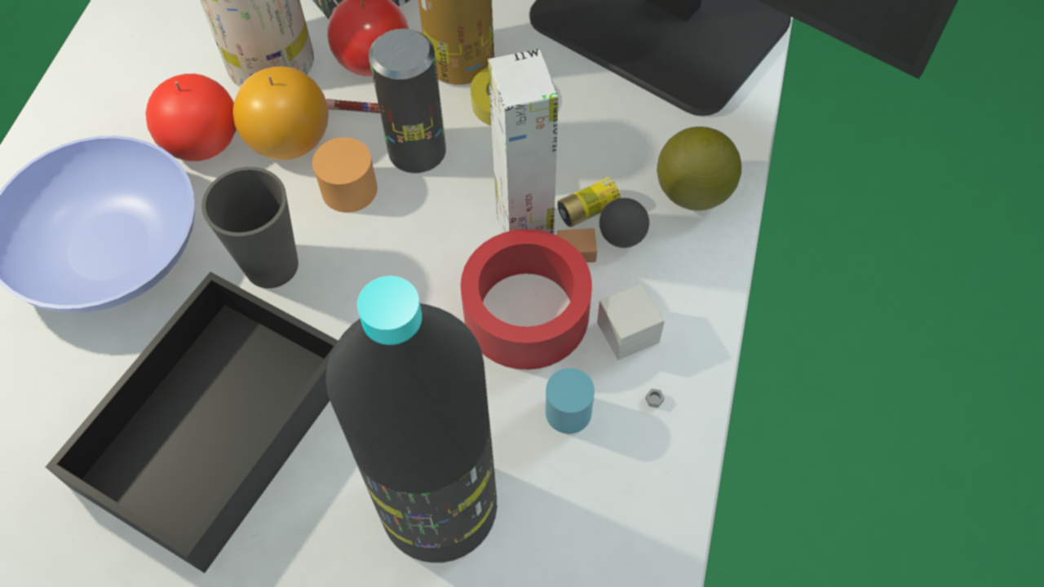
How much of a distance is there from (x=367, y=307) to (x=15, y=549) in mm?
434

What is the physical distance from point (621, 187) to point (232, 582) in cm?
46.0

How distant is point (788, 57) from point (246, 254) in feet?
5.39

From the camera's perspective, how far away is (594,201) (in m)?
0.88

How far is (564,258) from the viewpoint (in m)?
0.82

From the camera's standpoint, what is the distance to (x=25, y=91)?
2142mm

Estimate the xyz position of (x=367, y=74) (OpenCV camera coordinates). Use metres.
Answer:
(-0.145, -0.205, 0.955)

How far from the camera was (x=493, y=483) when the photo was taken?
0.70 metres

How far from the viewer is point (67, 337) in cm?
84.2

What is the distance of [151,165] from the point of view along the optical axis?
0.90 metres

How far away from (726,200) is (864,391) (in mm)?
1035

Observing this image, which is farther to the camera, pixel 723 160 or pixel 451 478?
pixel 723 160

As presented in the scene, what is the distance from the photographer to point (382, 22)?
0.93m

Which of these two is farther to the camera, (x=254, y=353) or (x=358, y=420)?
(x=254, y=353)

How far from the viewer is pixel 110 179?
904 mm

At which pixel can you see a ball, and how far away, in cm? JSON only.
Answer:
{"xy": [699, 168], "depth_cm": 84.2}

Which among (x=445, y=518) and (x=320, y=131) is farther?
(x=320, y=131)

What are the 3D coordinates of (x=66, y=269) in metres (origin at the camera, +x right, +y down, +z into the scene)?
(-0.388, -0.020, 0.870)
